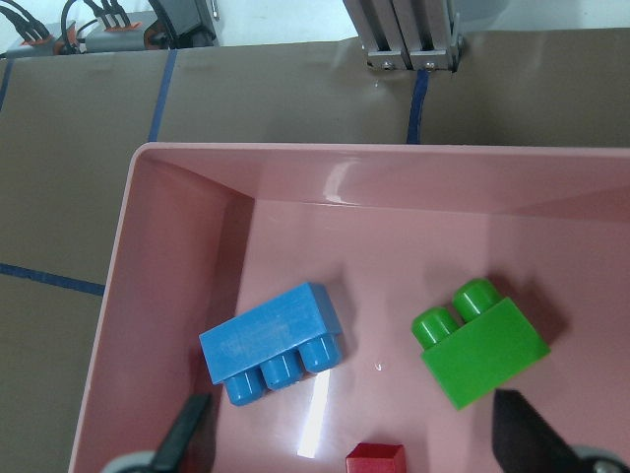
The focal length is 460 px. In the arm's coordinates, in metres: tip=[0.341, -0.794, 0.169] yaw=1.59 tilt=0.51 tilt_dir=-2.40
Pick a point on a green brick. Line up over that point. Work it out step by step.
Green brick: at (473, 357)
Spot straight below the gripper: (421, 380)
Gap right in the image ≈ 0.037 m
Gap up in the image ≈ 0.013 m
Image right, in the arm's axes = (cos(yaw), sin(yaw)) = (cos(1.59), sin(1.59)) = (-0.019, 1.000)
Image up, in the arm's axes = (-sin(yaw), cos(yaw)) = (-1.000, -0.019)
Move = gap right · image right + gap up · image up = 0.037 · (-0.019, 1.000) + 0.013 · (-1.000, -0.019) = (-0.014, 0.037) m
Target = tip + move = (0.341, -0.794) + (-0.014, 0.037) = (0.327, -0.757) m
Distance to move = √((-0.014)² + 0.037²) = 0.040 m
Lined up before moving (within 0.02 m)? 0.040 ≥ 0.02, so no
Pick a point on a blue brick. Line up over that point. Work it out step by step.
Blue brick: at (250, 352)
Spot straight below the gripper: (421, 380)
Gap right in the image ≈ -0.111 m
Gap up in the image ≈ 0.020 m
Image right, in the arm's axes = (cos(yaw), sin(yaw)) = (cos(1.59), sin(1.59)) = (-0.019, 1.000)
Image up, in the arm's axes = (-sin(yaw), cos(yaw)) = (-1.000, -0.019)
Move = gap right · image right + gap up · image up = -0.111 · (-0.019, 1.000) + 0.020 · (-1.000, -0.019) = (-0.018, -0.111) m
Target = tip + move = (0.341, -0.794) + (-0.018, -0.111) = (0.323, -0.905) m
Distance to move = √((-0.018)² + (-0.111)²) = 0.112 m
Lined up before moving (within 0.02 m)? 0.112 ≥ 0.02, so no
